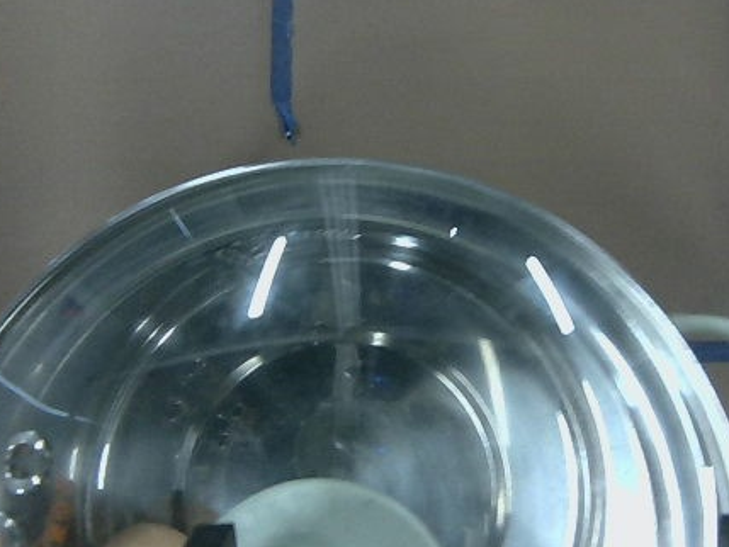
* **depth excess of pixel (367,34) over pixel (180,525):** 5 cm
* **spatial distance pixel (549,260) to pixel (180,525):** 18 cm
* **viewer distance to pixel (549,260):** 24 cm
* **depth to pixel (192,94):** 37 cm
